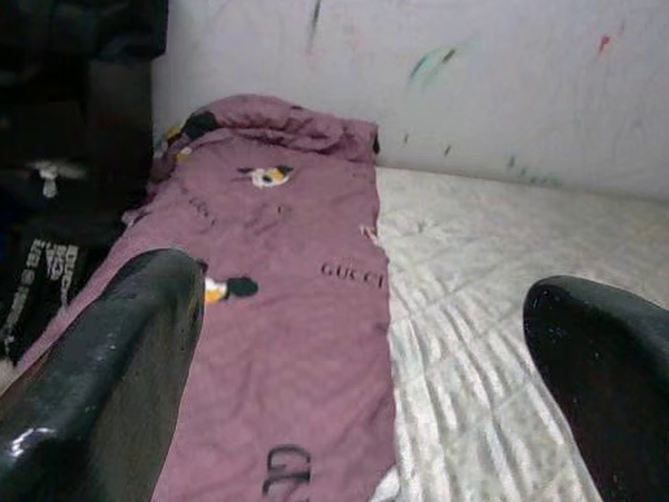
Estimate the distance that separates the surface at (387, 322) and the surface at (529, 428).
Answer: 22.4 centimetres
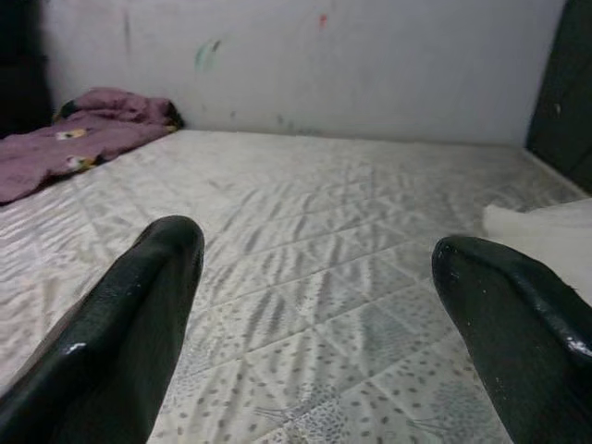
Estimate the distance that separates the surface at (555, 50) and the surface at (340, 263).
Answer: 99.9 centimetres
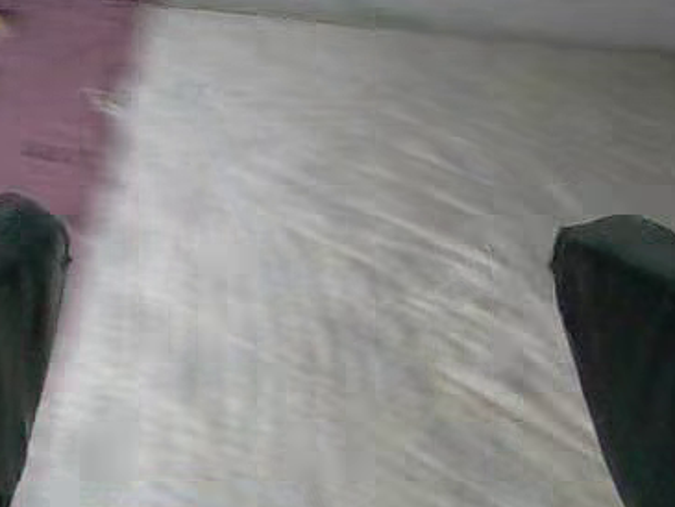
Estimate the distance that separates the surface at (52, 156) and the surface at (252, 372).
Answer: 37.3 centimetres
